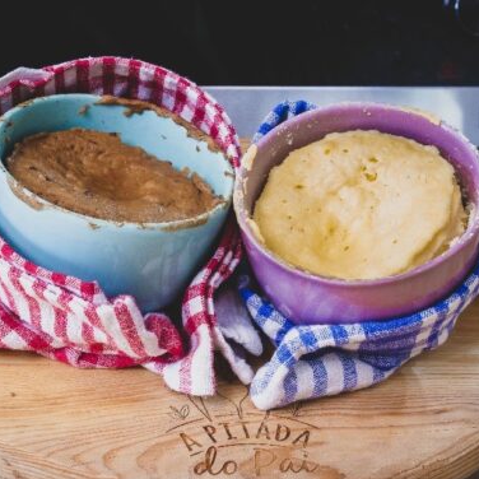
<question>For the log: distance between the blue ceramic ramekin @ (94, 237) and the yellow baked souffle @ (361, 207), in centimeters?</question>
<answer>That's roughly 12.6 centimeters.</answer>
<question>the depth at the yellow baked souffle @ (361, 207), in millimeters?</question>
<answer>600 millimeters from the camera.</answer>
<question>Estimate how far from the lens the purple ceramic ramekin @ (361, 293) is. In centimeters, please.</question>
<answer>Depth: 56.3 centimeters.</answer>
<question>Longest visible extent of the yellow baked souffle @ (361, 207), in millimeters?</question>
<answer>I'd say 96 millimeters.</answer>
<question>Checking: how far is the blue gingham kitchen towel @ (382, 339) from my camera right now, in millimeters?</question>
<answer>It's about 572 millimeters away.</answer>
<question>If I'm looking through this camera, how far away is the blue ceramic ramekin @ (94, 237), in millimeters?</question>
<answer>Maybe 566 millimeters.</answer>
